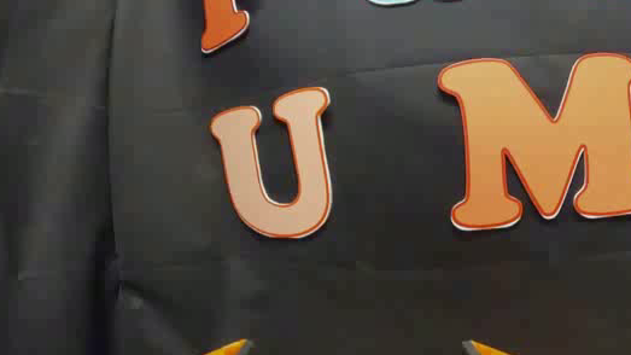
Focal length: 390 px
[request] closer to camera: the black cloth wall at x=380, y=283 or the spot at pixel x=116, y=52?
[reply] black cloth wall at x=380, y=283
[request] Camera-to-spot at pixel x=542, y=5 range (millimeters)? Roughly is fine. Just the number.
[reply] 524
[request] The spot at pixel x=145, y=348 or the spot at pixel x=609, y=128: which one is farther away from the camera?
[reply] spot at pixel x=145, y=348
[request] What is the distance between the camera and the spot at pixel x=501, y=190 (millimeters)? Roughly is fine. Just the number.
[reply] 536
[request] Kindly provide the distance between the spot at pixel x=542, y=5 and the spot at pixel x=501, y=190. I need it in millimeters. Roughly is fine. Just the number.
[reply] 381
